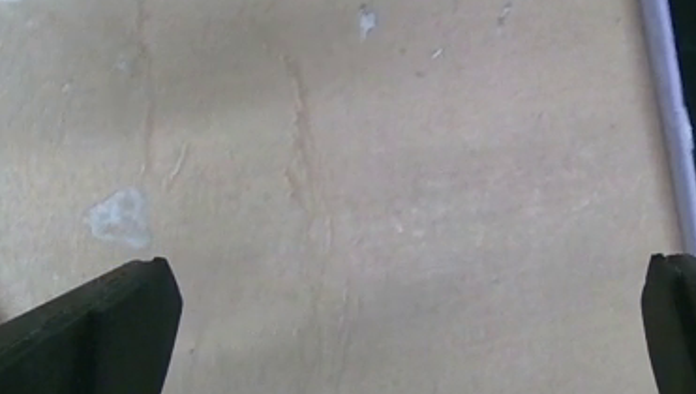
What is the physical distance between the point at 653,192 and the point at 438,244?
0.08 metres

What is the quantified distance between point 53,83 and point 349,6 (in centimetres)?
7.8

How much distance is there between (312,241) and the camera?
0.24m

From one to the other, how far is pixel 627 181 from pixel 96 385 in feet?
0.61

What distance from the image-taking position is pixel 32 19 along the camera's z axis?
0.21m

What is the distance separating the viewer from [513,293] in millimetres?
259

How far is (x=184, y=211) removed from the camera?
0.23 metres

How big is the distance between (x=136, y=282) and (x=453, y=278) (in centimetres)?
13.5

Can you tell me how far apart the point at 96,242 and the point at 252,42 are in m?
0.07

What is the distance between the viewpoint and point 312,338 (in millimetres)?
249

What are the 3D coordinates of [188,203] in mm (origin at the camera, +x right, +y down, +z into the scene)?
(-43, 1, 229)

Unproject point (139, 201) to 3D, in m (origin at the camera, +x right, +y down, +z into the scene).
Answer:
(-0.055, 0.001, 0.227)

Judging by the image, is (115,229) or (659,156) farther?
(659,156)

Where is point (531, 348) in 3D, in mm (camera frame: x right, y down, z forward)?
(62, 50, 267)

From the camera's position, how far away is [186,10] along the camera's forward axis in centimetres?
21.3

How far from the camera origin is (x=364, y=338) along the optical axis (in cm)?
25.3

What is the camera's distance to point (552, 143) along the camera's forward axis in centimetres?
24.5

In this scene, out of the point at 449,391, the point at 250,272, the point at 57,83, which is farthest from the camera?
the point at 449,391

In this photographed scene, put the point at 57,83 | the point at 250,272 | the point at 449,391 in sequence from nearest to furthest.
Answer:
1. the point at 57,83
2. the point at 250,272
3. the point at 449,391

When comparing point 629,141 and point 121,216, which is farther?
point 629,141

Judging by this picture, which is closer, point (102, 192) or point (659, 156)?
point (102, 192)

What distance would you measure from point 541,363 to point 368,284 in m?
0.07

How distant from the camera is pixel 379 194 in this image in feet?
0.79
